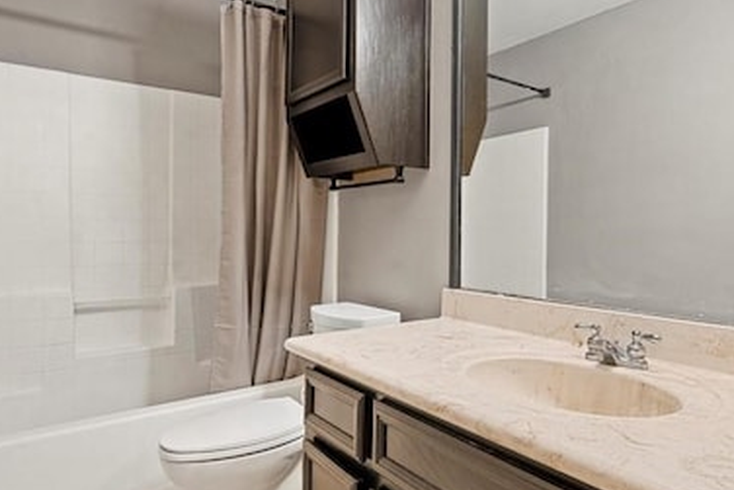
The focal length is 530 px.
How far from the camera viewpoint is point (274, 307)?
96.1 inches

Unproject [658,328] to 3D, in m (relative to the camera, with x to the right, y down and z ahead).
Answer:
(0.66, 0.19, 1.10)

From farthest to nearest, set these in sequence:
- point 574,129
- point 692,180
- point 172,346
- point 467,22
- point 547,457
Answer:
point 172,346 → point 467,22 → point 574,129 → point 692,180 → point 547,457

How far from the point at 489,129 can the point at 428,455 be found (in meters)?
1.04

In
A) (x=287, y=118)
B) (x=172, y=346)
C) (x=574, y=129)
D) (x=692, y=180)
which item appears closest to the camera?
(x=692, y=180)

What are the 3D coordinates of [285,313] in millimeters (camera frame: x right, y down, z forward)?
(-338, 303, 2469)

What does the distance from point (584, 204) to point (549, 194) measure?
13 centimetres

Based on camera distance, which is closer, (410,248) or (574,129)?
(574,129)

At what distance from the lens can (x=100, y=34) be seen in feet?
8.92

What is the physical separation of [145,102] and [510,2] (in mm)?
1958

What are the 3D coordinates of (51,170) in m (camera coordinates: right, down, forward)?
(-1.38, -0.34, 2.64)

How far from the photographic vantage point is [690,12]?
107 centimetres

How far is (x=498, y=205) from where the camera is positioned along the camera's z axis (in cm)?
160

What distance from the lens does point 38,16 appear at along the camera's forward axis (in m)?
2.61

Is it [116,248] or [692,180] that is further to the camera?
[116,248]

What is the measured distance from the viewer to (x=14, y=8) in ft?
8.43

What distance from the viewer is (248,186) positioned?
7.94 feet

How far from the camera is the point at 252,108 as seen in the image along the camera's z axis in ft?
7.95

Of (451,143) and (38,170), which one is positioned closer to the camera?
(451,143)

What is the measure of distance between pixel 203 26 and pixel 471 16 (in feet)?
5.82

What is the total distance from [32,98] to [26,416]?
4.58 ft

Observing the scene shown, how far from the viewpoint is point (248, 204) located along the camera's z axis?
95.3 inches

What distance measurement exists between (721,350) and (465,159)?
3.21 feet
